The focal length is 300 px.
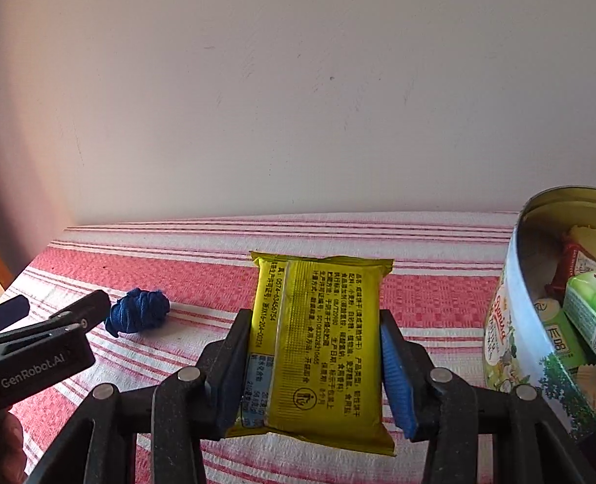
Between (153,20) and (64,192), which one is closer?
(153,20)

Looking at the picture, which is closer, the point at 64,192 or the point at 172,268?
the point at 172,268

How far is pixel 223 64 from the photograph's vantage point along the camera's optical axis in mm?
252

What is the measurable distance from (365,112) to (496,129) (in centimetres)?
12.9

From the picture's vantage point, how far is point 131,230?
34.1 centimetres

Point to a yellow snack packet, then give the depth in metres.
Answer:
[318,342], 0.094 metres

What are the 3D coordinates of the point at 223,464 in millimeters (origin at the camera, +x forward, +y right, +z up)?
(116, -38, -110)

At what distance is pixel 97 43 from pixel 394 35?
347 mm

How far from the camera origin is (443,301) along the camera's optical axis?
0.185 meters

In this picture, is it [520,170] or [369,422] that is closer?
[369,422]

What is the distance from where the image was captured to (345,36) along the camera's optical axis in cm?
21.5

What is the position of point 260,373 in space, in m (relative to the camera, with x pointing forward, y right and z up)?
(0.089, -0.012, -0.042)

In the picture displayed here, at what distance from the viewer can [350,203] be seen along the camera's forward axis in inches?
12.17

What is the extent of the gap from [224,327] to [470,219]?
0.241 metres

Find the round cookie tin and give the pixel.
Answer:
[511,293]

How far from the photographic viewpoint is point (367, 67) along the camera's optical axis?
22.7 centimetres

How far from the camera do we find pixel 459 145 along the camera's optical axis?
245 mm

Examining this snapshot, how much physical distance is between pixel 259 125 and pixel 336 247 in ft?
0.468

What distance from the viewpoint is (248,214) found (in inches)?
13.54
